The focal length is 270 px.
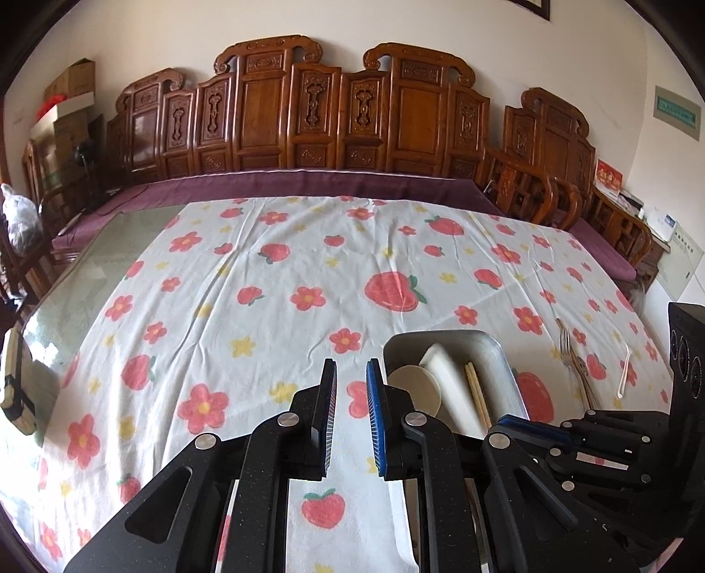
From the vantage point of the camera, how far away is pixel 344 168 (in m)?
1.116

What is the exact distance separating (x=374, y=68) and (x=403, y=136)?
359mm

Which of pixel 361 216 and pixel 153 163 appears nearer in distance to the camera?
pixel 361 216

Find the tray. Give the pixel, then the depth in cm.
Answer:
(441,337), 25.2 cm

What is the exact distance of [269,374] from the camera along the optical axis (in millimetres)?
262

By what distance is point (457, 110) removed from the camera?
37.47 inches

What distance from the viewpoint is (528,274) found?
1.403 feet

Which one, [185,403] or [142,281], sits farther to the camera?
[142,281]

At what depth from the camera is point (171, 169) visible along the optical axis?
1.048 m

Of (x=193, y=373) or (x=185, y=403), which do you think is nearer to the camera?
(x=185, y=403)

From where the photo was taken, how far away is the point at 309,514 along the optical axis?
0.167 meters

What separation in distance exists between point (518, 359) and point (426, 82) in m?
1.217

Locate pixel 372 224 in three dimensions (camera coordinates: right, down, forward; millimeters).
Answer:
(38, -144, 498)

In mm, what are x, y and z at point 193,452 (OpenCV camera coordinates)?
(-47, 45, 60)

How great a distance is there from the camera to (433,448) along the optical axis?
0.065 m

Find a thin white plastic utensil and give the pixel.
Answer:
(624, 375)

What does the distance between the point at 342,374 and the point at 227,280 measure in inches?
8.56

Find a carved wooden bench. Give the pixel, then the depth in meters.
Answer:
[309,115], 0.981 meters

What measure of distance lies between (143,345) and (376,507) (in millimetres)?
319

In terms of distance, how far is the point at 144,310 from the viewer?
0.306 meters
